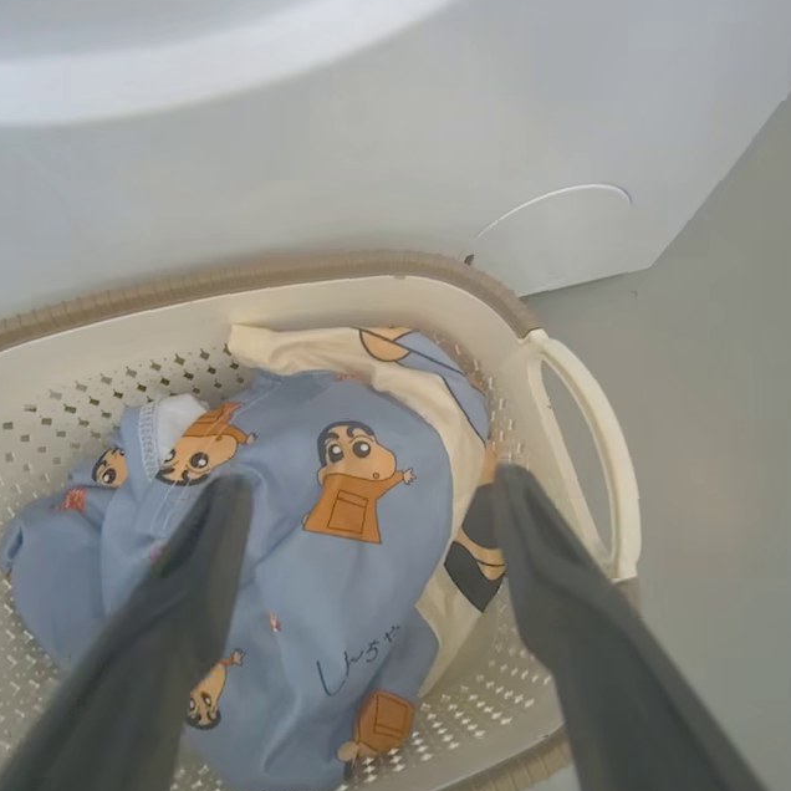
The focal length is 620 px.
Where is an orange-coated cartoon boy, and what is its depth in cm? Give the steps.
Position in the image: (358, 474)
Edge pixels: (351, 539), (371, 428)
Size in pixels = √((371 − 351)² + (539 − 428)²) = 113 px
Actual size ≈ 4.5 cm
Depth = focal length × actual size / size in pixels = 620 × 4.5 / 113 = 24.7 cm
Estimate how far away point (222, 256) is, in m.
0.28
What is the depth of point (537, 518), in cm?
9.0
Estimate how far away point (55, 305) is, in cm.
27.4
